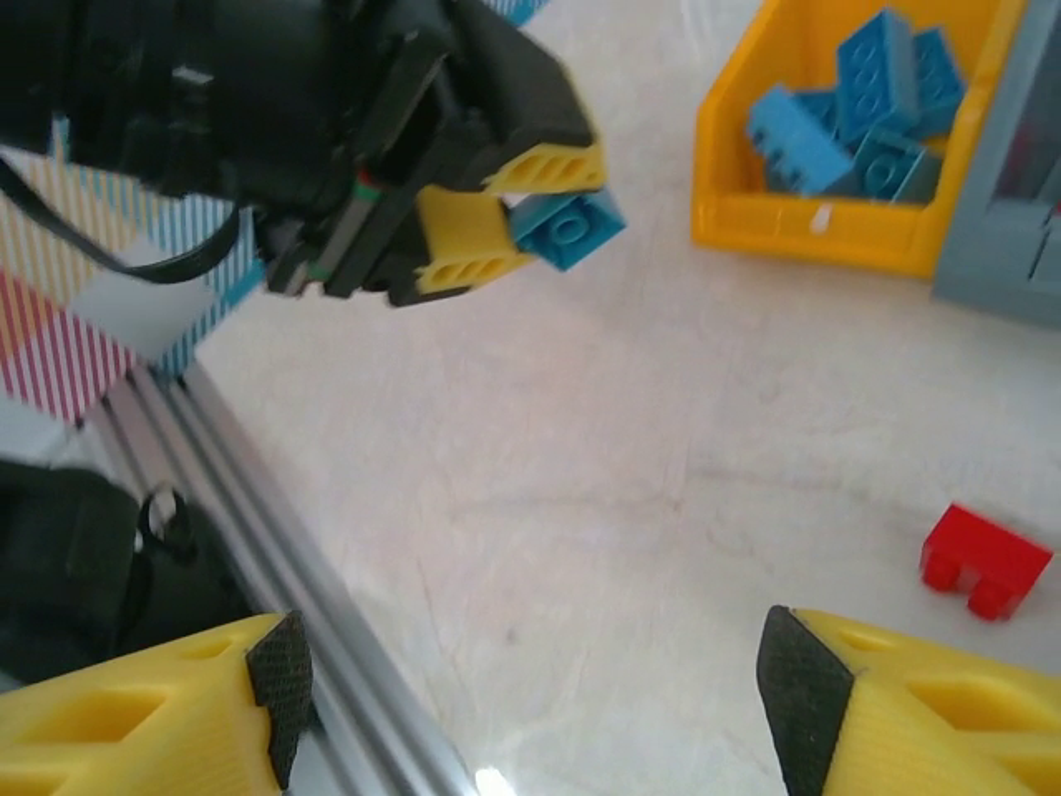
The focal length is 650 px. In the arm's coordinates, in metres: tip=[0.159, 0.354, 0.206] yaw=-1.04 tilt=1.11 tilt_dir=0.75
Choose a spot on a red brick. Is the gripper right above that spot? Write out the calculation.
Red brick: at (987, 559)
Spot straight below the gripper: (742, 769)
Error right in the picture ≈ 0.095 m
Error up in the picture ≈ 0.055 m
Picture right, in the arm's axes = (cos(yaw), sin(yaw)) = (cos(-1.04), sin(-1.04)) = (0.506, -0.862)
Picture up, in the arm's axes = (-sin(yaw), cos(yaw)) = (0.862, 0.506)
Move = error right × picture right + error up × picture up = 0.095 × (0.506, -0.862) + 0.055 × (0.862, 0.506) = (0.095, -0.054) m
Target = tip + move = (0.159, 0.354) + (0.095, -0.054) = (0.254, 0.300) m
Distance to move = √(0.095² + (-0.054)²) = 0.109 m
Lined up (within 0.02 m)? 0.109 ≥ 0.02, so no
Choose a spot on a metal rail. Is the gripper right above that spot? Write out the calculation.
Metal rail: at (315, 597)
Spot straight below the gripper: (742, 769)
Error right in the picture ≈ -0.217 m
Error up in the picture ≈ 0.094 m
Picture right, in the arm's axes = (cos(yaw), sin(yaw)) = (cos(-1.04), sin(-1.04)) = (0.506, -0.862)
Picture up, in the arm's axes = (-sin(yaw), cos(yaw)) = (0.862, 0.506)
Move = error right × picture right + error up × picture up = -0.217 × (0.506, -0.862) + 0.094 × (0.862, 0.506) = (-0.029, 0.235) m
Target = tip + move = (0.159, 0.354) + (-0.029, 0.235) = (0.130, 0.589) m
Distance to move = √((-0.029)² + 0.235²) = 0.237 m
Lined up (within 0.02 m)? 0.237 ≥ 0.02, so no
